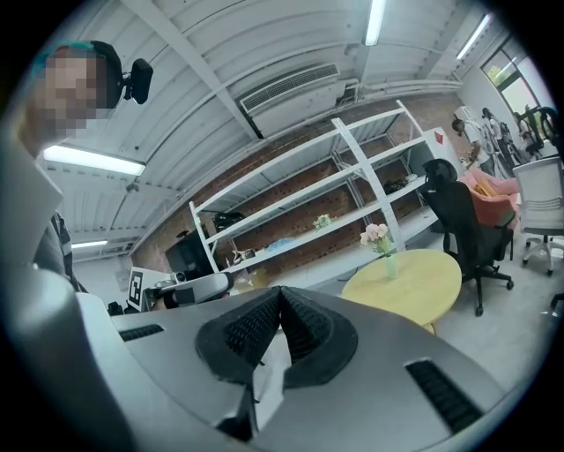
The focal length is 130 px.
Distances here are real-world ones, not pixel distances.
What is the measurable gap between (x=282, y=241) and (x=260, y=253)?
27.5 cm

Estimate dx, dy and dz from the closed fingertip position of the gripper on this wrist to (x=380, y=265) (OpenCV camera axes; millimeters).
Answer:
(610, 201, 594)

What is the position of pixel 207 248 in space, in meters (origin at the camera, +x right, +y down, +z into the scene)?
(-0.901, 0.290, 1.458)

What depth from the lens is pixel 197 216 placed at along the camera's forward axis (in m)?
1.48

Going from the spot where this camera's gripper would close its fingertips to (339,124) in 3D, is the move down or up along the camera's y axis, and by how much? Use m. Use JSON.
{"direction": "up", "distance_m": 1.060}

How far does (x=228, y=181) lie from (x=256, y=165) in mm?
546

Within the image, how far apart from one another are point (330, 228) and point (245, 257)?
982 mm

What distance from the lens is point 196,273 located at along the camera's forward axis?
1.76 metres

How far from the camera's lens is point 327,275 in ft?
3.96

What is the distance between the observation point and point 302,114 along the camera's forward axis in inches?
60.80

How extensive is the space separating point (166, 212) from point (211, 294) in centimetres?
316.7

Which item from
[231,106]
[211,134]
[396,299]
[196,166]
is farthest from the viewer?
[196,166]

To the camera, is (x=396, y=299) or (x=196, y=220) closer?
(x=396, y=299)

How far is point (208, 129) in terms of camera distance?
4.798 ft

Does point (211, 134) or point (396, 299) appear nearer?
point (396, 299)

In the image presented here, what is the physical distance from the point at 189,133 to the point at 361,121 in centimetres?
208.8

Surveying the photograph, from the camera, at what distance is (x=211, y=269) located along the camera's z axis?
1.70 metres

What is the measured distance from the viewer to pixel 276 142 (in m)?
1.88

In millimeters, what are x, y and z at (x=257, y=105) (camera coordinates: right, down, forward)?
(-283, -1333, 1193)

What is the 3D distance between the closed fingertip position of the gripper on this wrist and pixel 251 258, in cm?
145.2

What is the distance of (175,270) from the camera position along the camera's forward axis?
1.86 m

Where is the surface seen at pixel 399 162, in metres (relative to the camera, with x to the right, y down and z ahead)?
(1.740, -0.915, 1.507)

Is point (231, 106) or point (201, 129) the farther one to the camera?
point (201, 129)

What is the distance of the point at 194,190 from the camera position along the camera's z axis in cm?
210.7

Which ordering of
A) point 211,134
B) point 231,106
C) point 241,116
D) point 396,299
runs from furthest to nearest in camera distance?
point 211,134
point 241,116
point 231,106
point 396,299

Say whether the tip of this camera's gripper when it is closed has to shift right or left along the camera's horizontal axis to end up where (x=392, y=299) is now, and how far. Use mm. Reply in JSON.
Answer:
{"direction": "right", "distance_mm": 439}

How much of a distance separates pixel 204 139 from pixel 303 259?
7.545ft
